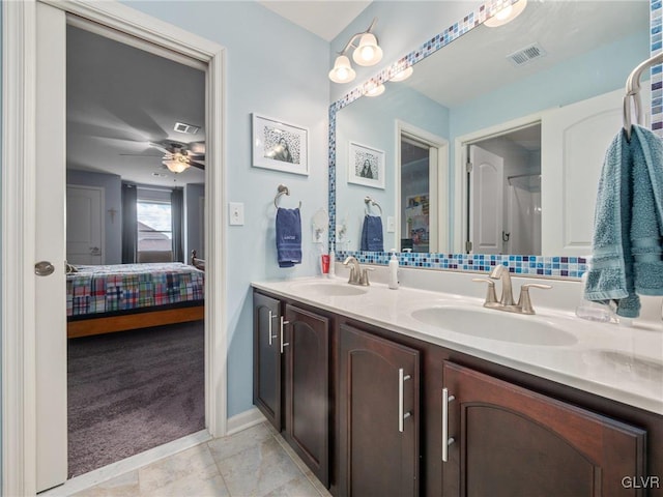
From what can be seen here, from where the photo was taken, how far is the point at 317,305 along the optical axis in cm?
115

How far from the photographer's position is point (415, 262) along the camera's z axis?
1495mm

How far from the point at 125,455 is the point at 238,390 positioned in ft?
1.83

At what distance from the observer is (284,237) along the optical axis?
5.67ft

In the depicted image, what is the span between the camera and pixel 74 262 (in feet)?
17.2

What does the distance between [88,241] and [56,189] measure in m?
5.27

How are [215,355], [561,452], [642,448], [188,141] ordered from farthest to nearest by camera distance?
[188,141] → [215,355] → [561,452] → [642,448]

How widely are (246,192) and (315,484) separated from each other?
1458 millimetres

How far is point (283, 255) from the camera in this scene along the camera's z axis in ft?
5.64

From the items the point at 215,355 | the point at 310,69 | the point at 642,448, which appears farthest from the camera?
the point at 310,69

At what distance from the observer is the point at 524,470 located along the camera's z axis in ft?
1.90

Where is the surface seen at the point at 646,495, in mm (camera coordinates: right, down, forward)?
(489, 383, 449)

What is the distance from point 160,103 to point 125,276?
73.4 inches

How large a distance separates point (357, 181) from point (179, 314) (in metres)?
2.80

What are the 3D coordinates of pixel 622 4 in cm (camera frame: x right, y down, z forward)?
(91, -76, 91)

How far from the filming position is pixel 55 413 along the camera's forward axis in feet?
4.01

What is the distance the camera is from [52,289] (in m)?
1.21

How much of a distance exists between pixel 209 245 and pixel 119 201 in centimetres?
540

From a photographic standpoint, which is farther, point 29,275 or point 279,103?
point 279,103

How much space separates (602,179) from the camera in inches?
24.6

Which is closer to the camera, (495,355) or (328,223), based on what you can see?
(495,355)

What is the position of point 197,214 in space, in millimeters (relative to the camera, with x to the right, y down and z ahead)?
(-3038, -762, 6555)

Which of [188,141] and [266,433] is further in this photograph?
[188,141]
